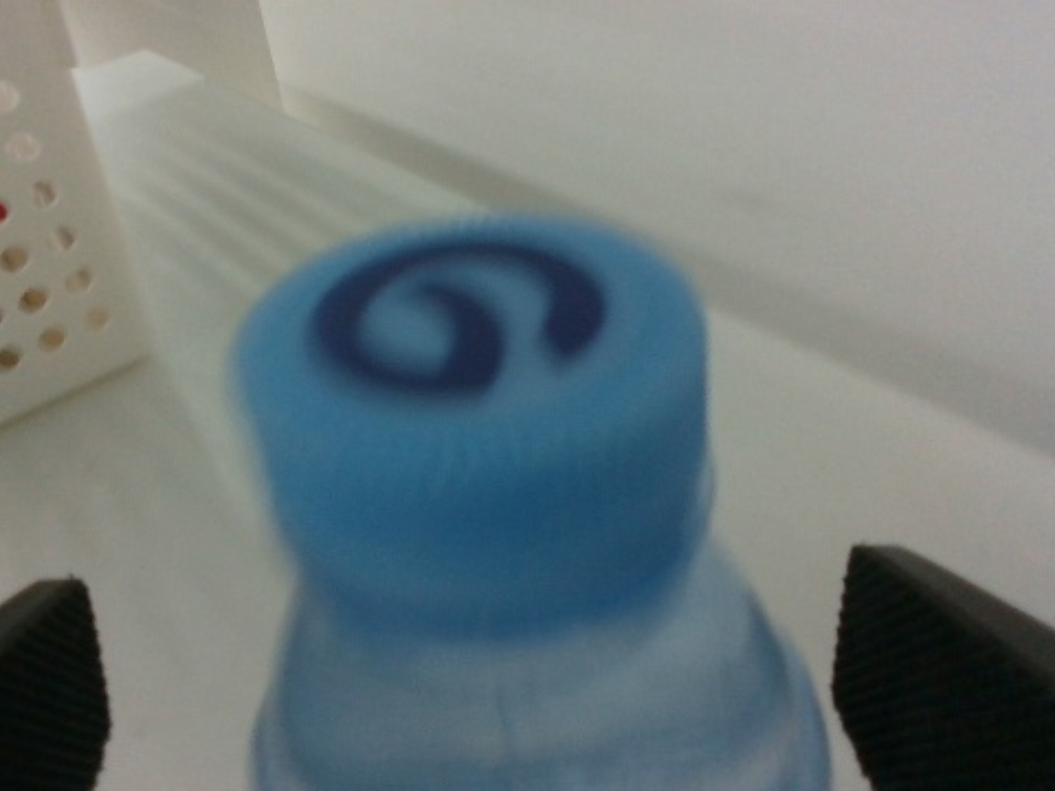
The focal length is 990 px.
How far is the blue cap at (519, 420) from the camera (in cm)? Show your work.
Actual span ≈ 13.4 cm
Endpoints: (260, 451), (705, 398)
Apparent span = √((705 − 260)² + (451 − 398)²) = 448 px
Depth = focal length × actual span / apparent span = 990 × 13.4 / 448 = 29.6 cm
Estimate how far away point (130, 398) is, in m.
0.319
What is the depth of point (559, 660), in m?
0.238
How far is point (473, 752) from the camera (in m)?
0.221
